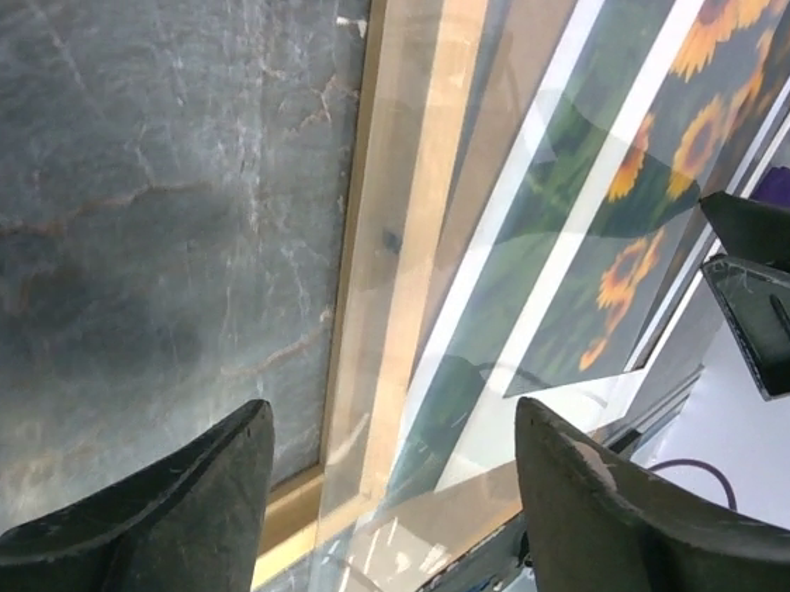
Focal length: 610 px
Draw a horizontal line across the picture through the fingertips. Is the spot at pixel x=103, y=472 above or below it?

below

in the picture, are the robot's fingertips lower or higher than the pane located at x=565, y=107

lower

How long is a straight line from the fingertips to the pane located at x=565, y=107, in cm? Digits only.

12.4

